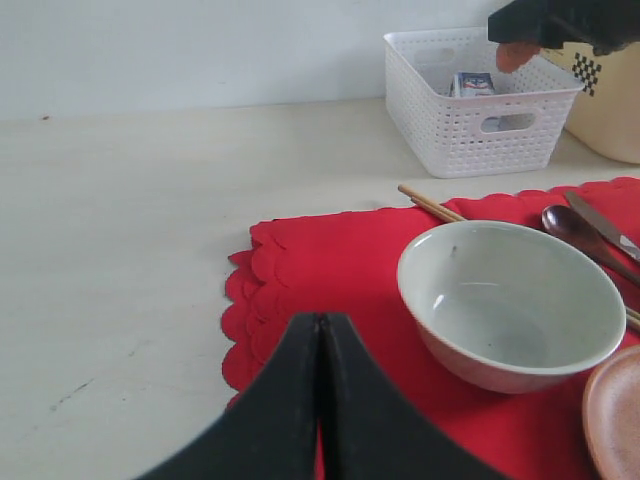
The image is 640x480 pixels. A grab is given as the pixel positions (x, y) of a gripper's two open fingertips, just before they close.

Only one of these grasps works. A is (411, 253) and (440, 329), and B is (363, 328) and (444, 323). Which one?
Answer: B

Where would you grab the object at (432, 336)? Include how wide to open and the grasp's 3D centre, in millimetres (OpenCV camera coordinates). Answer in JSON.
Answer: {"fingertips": [[377, 317], [434, 324]], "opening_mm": 36, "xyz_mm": [57, 67, 319]}

